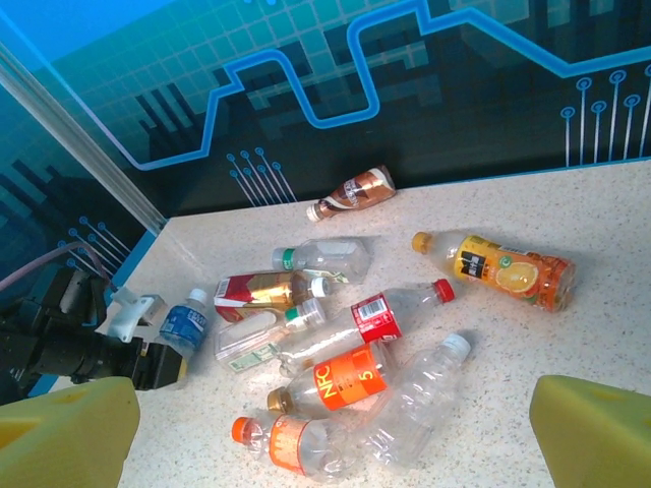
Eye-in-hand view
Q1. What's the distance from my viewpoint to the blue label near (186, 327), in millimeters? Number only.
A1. 615

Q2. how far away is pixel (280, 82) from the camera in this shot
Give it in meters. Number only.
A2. 0.654

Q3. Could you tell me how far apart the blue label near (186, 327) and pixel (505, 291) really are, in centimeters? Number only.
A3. 45.9

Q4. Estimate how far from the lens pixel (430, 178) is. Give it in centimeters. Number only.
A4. 70.8

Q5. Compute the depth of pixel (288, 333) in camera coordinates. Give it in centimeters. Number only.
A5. 55.4

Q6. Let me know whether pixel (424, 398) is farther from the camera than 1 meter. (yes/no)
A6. no

